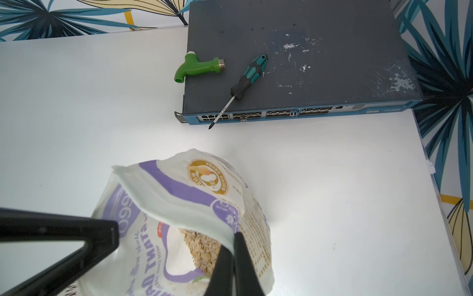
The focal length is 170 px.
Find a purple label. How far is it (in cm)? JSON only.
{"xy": [120, 210], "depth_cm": 10.5}
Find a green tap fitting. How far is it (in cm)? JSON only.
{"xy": [193, 67], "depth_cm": 33.8}
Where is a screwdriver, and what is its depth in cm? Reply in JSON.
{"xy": [255, 70], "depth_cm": 31.3}
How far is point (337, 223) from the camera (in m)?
0.297
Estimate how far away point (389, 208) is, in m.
0.295
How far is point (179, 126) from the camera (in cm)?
37.8
